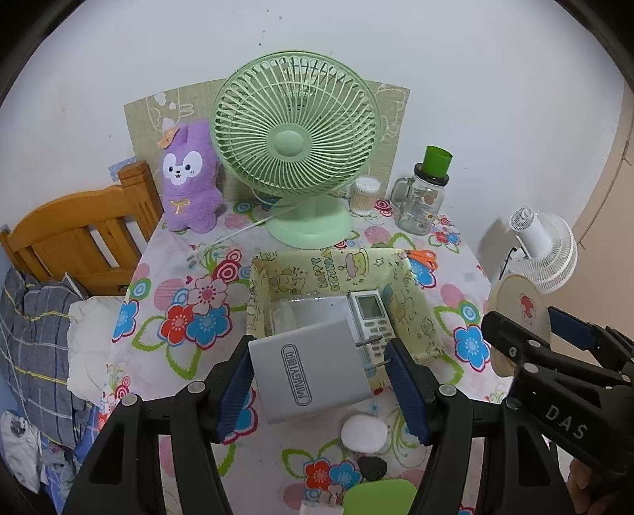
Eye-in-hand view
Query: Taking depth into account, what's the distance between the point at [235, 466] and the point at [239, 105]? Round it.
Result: Estimated: 41cm.
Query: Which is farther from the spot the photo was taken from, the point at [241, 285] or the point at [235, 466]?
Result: The point at [241, 285], it's more distant.
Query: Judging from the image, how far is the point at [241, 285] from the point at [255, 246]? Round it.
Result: Somewhere around 9cm.
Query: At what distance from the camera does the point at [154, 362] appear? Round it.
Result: About 28cm from the camera.
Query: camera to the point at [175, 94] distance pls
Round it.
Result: Roughly 31cm.
